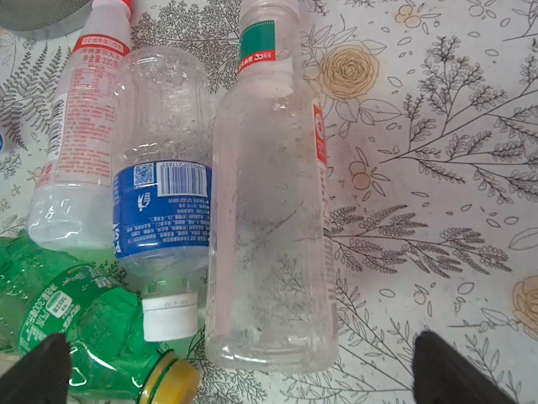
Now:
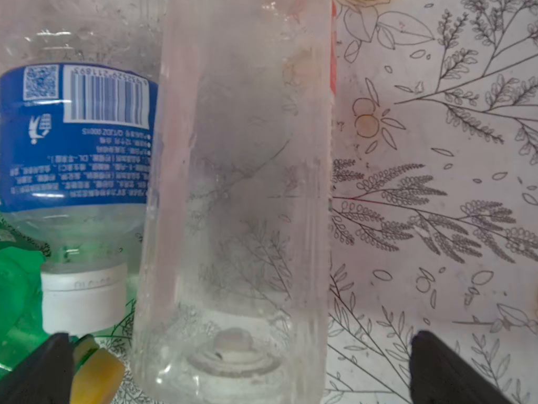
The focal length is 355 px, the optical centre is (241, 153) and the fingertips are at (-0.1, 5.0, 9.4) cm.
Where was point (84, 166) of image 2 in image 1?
[170, 222]
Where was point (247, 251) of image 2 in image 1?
[283, 283]
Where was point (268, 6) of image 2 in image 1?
[279, 108]
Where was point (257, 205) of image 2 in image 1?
[286, 248]
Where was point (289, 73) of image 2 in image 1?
[301, 150]
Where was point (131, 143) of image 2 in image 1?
[197, 206]
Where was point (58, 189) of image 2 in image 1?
[155, 238]
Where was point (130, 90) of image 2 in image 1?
[194, 173]
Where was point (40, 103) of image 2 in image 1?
[143, 186]
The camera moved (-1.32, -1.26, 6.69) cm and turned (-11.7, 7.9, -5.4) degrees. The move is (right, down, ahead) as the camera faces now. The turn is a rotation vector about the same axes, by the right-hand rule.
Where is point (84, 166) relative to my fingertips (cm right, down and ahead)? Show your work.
Same point in image 1: (170, 222)
Lens distortion: small
Corrected for the turn = (170, 222) rotated by (11.7, -7.9, 5.4) degrees = (116, 140)
Parallax in x = 116 − 84 = 32 px
Pixels from centre = 116 − 241 = -125 px
Depth = (focal length × move right − pixels from centre × move ahead) ÷ parallax = (355 × (-1.32) − (-125) × 6.69) ÷ 32 = (-468.6 − (-836.25)) ÷ 32 = 367.65 ÷ 32 = 11.5 cm
Right of the camera = (x − centre x) × depth ÷ focal length = (84 − 241) × 11.5 ÷ 355 = -5.1 cm
Down from the camera = (y − centre y) × depth ÷ focal length = (166 − 153) × 11.5 ÷ 355 = 0.4 cm
Offset = (right, down, depth) − fingertips = (-5.1, 0.4, 11.5) − (-0.1, 5.0, 9.4) = (-5.0, -4.6, 2.1) cm
Between the fingers? no
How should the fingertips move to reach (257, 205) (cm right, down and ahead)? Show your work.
Same point in image 1: (286, 248)
Lens distortion: small, but non-square pixels can throw off triangulation
Estimated depth ≈ 10.4 cm
Right of the camera = (x − centre x) × depth ÷ focal length = (257 − 241) × 10.4 ÷ 355 = 0.5 cm
Down from the camera = (y − centre y) × depth ÷ focal length = (205 − 153) × 10.4 ÷ 355 = 1.5 cm
Offset = (right, down, depth) − fingertips = (0.5, 1.5, 10.4) − (-0.1, 5.0, 9.4) = (0.6, -3.5, 1.0) cm
Between the fingers? no
